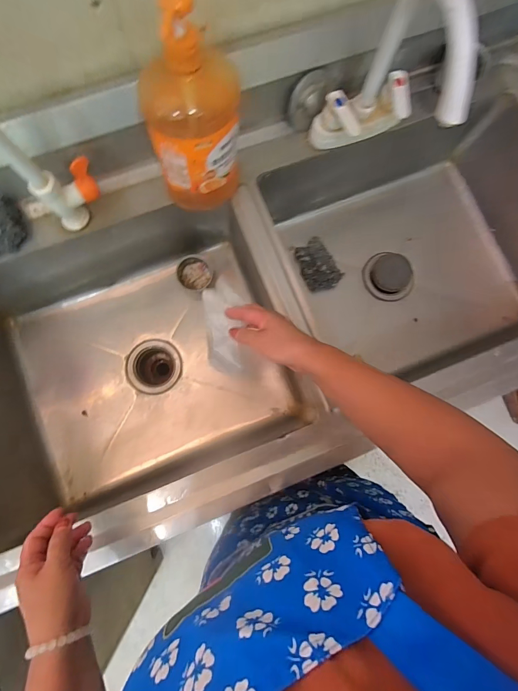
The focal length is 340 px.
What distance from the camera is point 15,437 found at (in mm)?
602

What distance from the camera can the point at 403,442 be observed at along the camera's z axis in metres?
0.333

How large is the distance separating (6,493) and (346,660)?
0.576m

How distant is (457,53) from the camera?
32.5 centimetres

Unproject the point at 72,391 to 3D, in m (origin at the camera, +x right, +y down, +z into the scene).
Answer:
(-0.385, 0.095, 0.695)

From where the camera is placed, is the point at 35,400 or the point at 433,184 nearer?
the point at 35,400

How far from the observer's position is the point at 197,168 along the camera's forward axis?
0.445 m

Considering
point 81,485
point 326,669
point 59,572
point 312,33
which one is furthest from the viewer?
point 81,485

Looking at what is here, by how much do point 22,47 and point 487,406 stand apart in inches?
64.26

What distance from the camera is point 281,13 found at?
0.484m

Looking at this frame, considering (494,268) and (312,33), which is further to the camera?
(494,268)

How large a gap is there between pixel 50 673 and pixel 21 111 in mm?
635

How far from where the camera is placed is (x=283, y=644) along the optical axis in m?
0.185

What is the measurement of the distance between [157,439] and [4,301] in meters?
0.421

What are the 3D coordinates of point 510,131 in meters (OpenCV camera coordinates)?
(0.482, -0.409, 0.643)

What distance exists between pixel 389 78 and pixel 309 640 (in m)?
0.697

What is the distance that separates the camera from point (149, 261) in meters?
0.723

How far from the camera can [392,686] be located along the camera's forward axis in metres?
0.151

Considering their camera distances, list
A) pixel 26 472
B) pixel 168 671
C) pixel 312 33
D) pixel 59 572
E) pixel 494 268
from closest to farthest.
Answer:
pixel 168 671
pixel 59 572
pixel 312 33
pixel 26 472
pixel 494 268

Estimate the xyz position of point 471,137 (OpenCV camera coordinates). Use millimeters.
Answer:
(454, -444, 720)

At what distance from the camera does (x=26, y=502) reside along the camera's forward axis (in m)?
0.561

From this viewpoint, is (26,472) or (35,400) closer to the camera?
(26,472)

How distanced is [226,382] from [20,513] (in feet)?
1.334
